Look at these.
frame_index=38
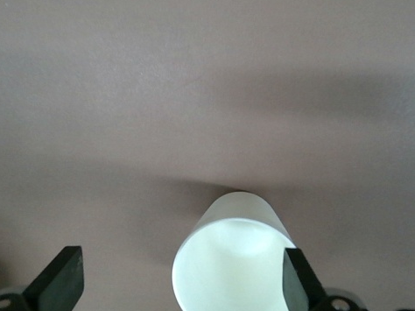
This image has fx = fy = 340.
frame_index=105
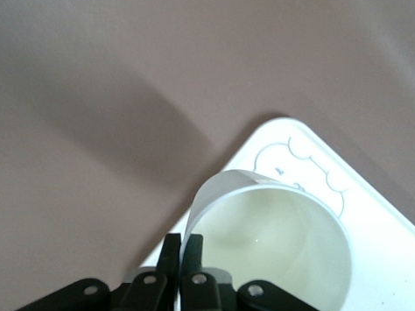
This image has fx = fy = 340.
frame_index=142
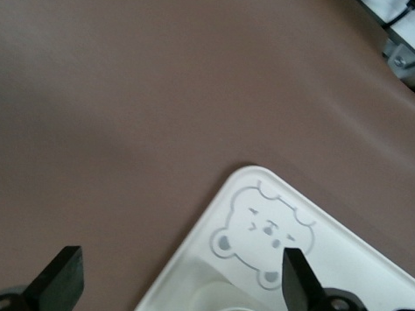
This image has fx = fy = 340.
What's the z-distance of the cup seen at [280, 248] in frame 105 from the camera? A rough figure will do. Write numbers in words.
Twenty centimetres.
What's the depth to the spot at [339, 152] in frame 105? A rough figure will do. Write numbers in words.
Thirty-one centimetres.
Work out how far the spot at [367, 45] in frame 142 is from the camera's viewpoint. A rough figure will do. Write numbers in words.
Thirty-eight centimetres.
